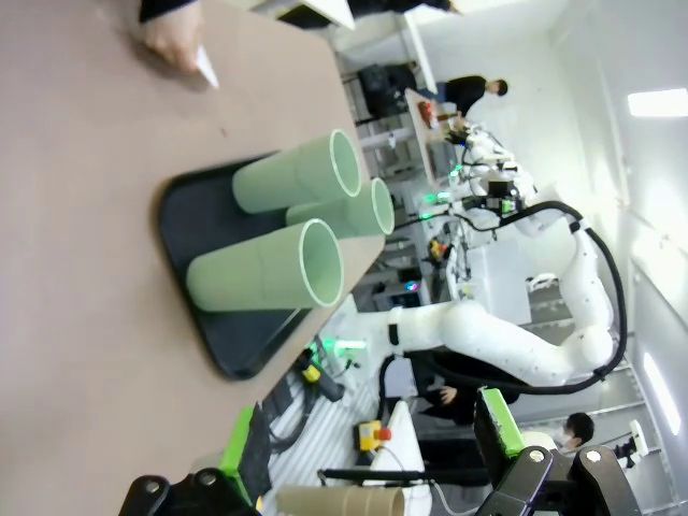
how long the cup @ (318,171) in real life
17.1 centimeters
